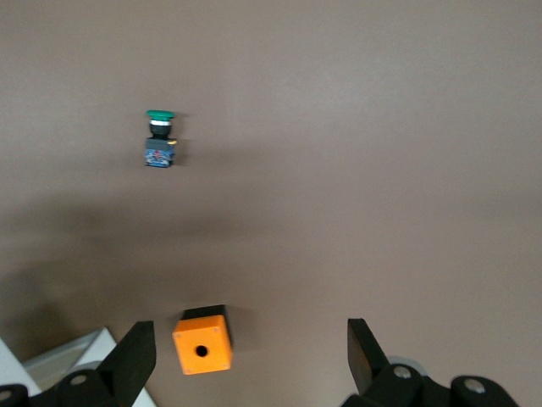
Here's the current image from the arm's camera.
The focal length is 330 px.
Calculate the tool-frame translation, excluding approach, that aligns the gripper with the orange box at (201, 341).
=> Left by 3.7 in, then down by 7.3 in
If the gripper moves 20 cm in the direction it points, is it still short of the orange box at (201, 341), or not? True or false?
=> True
